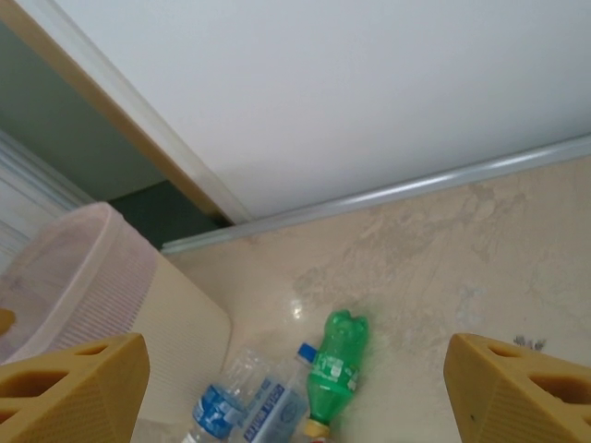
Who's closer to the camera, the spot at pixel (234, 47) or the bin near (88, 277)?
bin near (88, 277)
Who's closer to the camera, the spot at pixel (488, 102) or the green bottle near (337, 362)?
green bottle near (337, 362)
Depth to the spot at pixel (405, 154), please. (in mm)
688
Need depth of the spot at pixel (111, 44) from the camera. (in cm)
62.4
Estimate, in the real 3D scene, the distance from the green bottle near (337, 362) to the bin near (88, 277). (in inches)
12.6
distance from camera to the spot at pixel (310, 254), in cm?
67.8
